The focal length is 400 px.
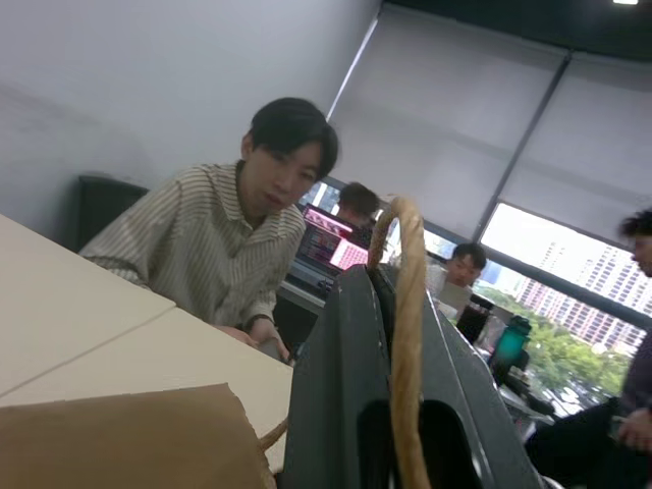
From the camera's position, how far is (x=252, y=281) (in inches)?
38.51

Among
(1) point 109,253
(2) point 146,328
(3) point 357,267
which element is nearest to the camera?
(3) point 357,267

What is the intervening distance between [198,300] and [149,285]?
0.112 meters

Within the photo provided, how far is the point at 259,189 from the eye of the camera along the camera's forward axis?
84.5 cm

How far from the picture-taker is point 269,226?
37.12 inches

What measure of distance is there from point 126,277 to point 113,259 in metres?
0.061

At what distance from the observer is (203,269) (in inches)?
35.95

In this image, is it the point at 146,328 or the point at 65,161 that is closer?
the point at 146,328

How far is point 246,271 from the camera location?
37.72 inches

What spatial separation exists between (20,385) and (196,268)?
55.3 cm

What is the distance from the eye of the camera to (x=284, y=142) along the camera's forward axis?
795 millimetres

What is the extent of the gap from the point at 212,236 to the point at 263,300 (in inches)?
9.27

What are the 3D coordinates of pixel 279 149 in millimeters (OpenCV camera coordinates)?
(-87, -197, 801)

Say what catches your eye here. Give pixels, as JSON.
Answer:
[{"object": "loop handle", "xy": [408, 336]}]

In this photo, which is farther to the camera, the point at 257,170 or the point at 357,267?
the point at 257,170

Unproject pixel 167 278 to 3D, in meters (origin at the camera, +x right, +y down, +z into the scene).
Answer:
(-0.352, 0.070, 0.908)

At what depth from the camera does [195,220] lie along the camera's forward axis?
879 mm

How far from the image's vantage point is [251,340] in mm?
926
